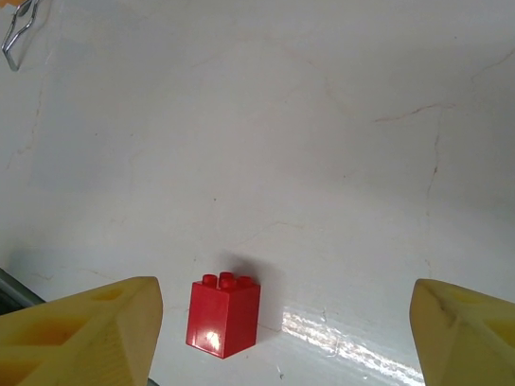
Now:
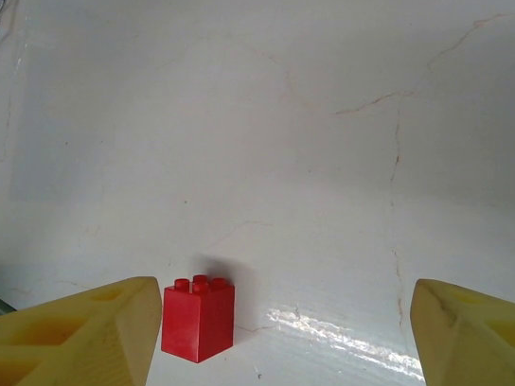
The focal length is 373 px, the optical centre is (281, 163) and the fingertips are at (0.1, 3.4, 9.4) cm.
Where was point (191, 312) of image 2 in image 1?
[218, 308]
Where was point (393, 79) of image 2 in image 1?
[435, 91]
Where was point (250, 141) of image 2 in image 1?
[284, 144]
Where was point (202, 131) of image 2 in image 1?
[234, 131]
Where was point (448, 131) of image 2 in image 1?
[489, 144]
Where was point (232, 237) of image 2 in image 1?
[260, 237]
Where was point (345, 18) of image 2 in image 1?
[387, 28]
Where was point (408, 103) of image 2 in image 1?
[449, 115]
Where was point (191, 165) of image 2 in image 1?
[222, 163]
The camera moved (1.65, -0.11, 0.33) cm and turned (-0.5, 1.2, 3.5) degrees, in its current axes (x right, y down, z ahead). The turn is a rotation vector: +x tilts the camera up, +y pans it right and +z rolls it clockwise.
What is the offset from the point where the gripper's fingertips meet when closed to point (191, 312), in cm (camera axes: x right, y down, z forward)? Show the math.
Same point in image 1: (218, 308)
Lens distortion: small
With the camera's turn undone = (218, 308) rotated by (0.5, -1.2, -3.5) degrees = (219, 309)
Parallax in x = 219 - 191 = 28 px
Pixels from centre = 219 - 281 = -62 px
Depth = (focal length * move right - pixels from centre * move ahead) / parallax = (373 * 1.65 - (-62) * 0.33) / 28 = (615.45 - (-20.46)) / 28 = 635.91 / 28 = 22.7 cm
Right of the camera = (x - centre x) * depth / focal length = (191 - 281) * 22.7 / 373 = -5.5 cm
Down from the camera = (y - centre y) * depth / focal length = (312 - 163) * 22.7 / 373 = 9.1 cm
Offset = (right, down, depth) - fingertips = (-5.5, 9.1, 22.7) - (0.1, 3.4, 9.4) = (-5.6, 5.7, 13.3) cm
Between the fingers? no
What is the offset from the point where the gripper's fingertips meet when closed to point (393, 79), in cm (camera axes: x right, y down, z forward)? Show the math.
Same point in image 1: (435, 91)
Lens distortion: small
With the camera's turn undone = (435, 91) rotated by (0.5, -1.2, -3.5) degrees = (421, 79)
Parallax in x = 421 - 393 = 28 px
Pixels from centre = 421 - 281 = 140 px
Depth = (focal length * move right - pixels from centre * move ahead) / parallax = (373 * 1.65 - 140 * 0.33) / 28 = (615.45 - 46.2) / 28 = 569.25 / 28 = 20.3 cm
Right of the camera = (x - centre x) * depth / focal length = (393 - 281) * 20.3 / 373 = 6.1 cm
Down from the camera = (y - centre y) * depth / focal length = (79 - 163) * 20.3 / 373 = -4.6 cm
Offset = (right, down, depth) - fingertips = (6.1, -4.6, 20.3) - (0.1, 3.4, 9.4) = (6.0, -8.0, 10.9) cm
Between the fingers? no
